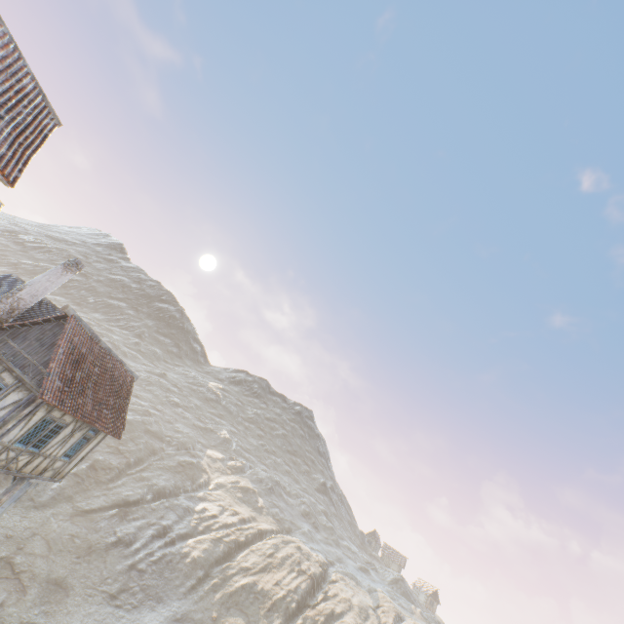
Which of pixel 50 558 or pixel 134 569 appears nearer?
pixel 50 558

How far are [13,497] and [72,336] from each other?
7.90 metres

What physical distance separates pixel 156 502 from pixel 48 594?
1469 centimetres

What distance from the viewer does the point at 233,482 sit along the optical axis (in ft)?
178

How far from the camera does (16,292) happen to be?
1404cm

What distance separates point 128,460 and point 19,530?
15.7 meters

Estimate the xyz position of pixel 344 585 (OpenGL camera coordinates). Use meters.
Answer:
(4.38, -36.68, -41.84)

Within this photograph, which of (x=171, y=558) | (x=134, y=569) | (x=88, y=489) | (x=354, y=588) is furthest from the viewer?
(x=354, y=588)

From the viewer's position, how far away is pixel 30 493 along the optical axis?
28.5 m

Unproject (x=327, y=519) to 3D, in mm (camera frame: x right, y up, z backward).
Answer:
(3469, -47563, -71625)

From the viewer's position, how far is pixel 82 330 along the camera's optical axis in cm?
1461

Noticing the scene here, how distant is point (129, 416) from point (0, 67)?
167ft

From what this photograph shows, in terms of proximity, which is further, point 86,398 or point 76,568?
point 76,568

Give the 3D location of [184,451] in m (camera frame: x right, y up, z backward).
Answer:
(-21.32, -23.44, -52.28)

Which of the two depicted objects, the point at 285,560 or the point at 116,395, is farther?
the point at 285,560

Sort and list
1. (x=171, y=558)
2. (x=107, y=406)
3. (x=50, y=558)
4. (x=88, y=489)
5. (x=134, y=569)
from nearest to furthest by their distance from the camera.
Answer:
(x=107, y=406), (x=50, y=558), (x=134, y=569), (x=171, y=558), (x=88, y=489)

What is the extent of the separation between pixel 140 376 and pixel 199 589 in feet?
161

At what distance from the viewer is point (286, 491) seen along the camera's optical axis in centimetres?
6731

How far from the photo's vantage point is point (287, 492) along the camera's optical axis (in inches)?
2653

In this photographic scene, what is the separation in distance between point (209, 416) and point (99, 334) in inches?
1301

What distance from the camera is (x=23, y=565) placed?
22875mm

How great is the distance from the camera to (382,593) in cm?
4844

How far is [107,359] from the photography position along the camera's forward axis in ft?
55.3
